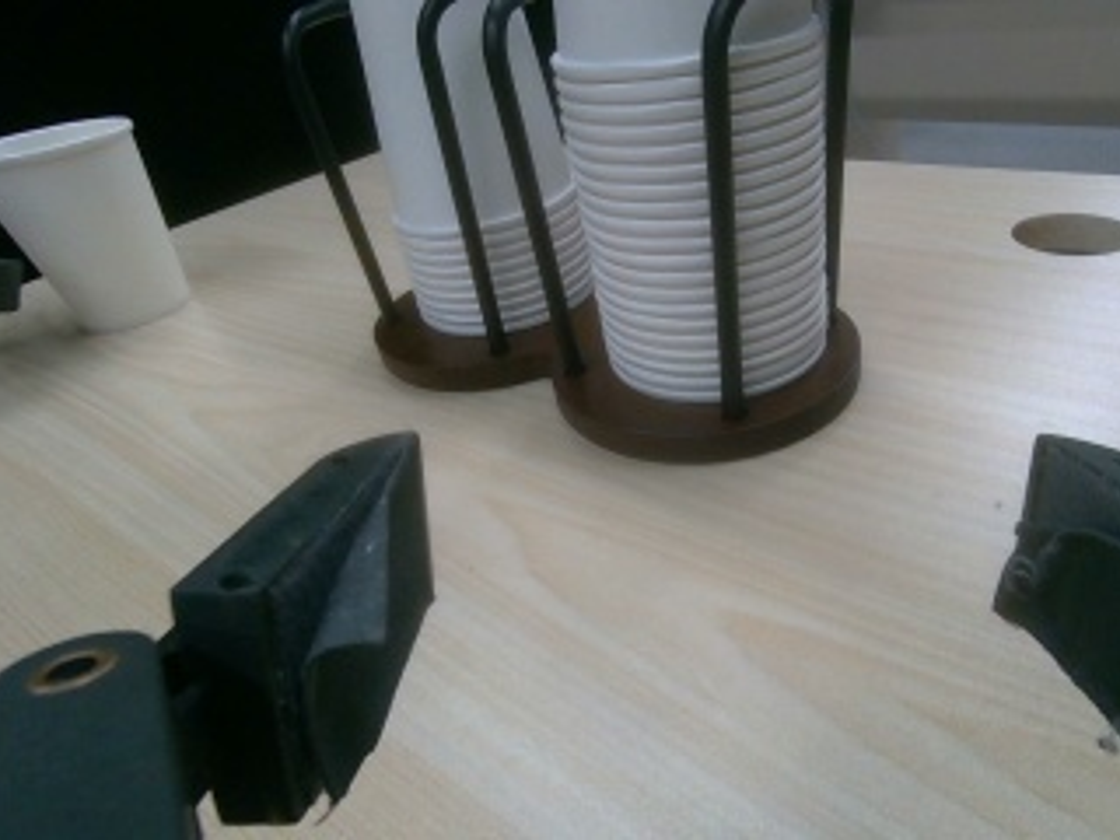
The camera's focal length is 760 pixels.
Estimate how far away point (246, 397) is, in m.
0.307
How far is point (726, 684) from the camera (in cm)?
16.8
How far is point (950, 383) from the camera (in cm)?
25.1
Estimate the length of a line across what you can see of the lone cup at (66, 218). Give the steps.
Real size ≈ 10.8 cm
Opposite edges: (36, 131), (106, 329)
Apparent size = √((106 - 36)² + (329 - 131)²) = 210 px
